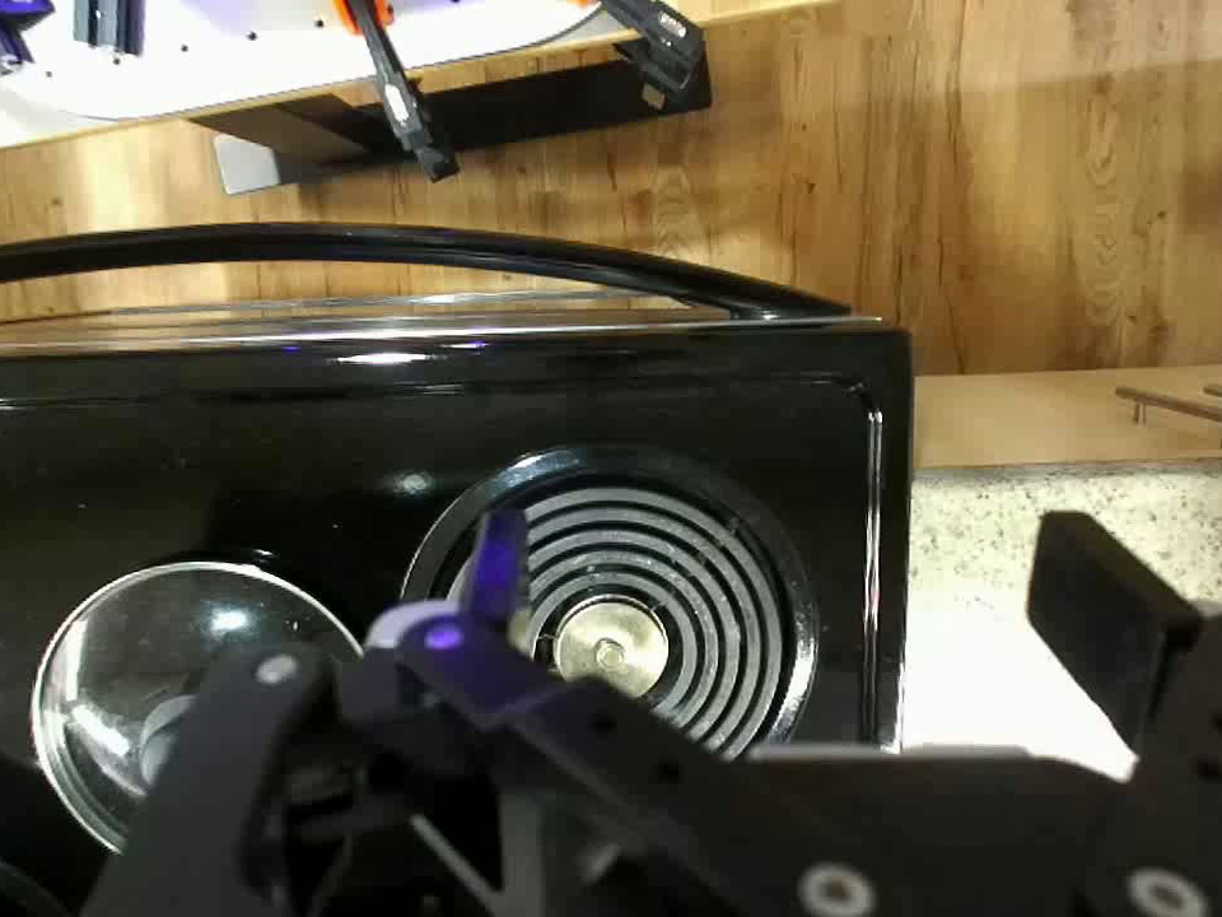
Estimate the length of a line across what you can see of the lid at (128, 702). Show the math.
True size ≈ 17.8 cm
Endpoints: (44, 771), (282, 579)
Size in pixels = sqrt((282 - 44)^2 + (771 - 579)^2) = 306 px
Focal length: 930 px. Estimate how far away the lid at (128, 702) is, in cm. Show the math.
Distance from the camera = focal length * true size / size in pixels = 930 * 17.8 / 306 = 54.1 cm
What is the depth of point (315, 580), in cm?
51.4
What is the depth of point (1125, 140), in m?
1.344
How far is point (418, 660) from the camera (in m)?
0.110
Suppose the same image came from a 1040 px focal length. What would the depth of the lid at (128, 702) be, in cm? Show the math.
Distance from the camera = focal length * true size / size in pixels = 1040 * 17.8 / 306 = 60.5 cm
